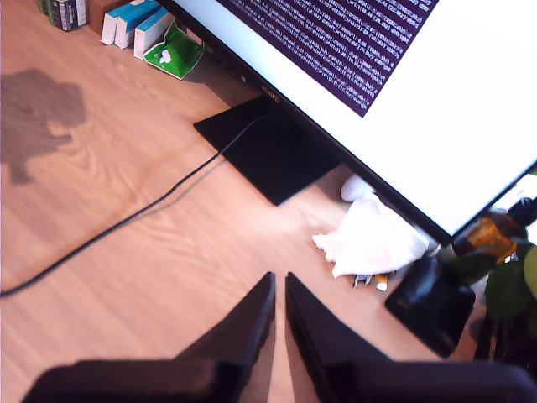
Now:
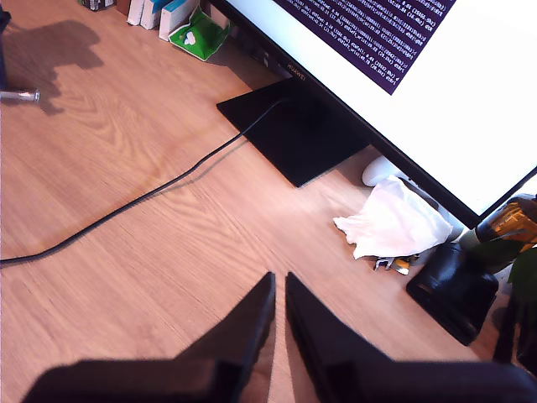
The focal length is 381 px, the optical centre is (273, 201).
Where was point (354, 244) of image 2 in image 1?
[333, 262]
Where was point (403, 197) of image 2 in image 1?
[379, 214]
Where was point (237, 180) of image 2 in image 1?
[215, 201]
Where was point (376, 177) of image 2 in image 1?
[354, 193]
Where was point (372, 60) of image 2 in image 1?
[343, 84]
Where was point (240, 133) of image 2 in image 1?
[218, 152]
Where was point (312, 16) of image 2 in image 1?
[283, 39]
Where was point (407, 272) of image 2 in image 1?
[385, 288]
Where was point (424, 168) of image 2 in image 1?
[397, 188]
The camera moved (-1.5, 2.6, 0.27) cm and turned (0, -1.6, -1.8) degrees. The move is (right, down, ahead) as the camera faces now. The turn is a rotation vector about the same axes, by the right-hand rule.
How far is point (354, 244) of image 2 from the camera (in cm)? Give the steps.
Match in image 1: (333, 262)
Lens distortion: small
Without the rotation = (333, 262) rotated by (0, 1.6, 1.8) degrees = (342, 264)
Parallax in y = 264 − 244 = 20 px
Pixels from centre = 264 − 201 = 63 px
Depth = (focal length × move down − pixels from centre × move ahead) / parallax = (381 × 2.6 − 63 × 0.27) / 20 = (990.6 − 17.01) / 20 = 973.59 / 20 = 48.7 cm
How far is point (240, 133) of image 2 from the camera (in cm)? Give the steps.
Match in image 1: (218, 152)
Lens distortion: small
Without the rotation = (218, 152) rotated by (0, 1.6, 1.8) degrees = (230, 151)
Parallax in y = 151 − 133 = 18 px
Pixels from centre = 151 − 201 = -50 px
Depth = (focal length × move down − pixels from centre × move ahead) / parallax = (381 × 2.6 − (-50) × 0.27) / 18 = (990.6 − (-13.5)) / 18 = 1004.1 / 18 = 55.8 cm
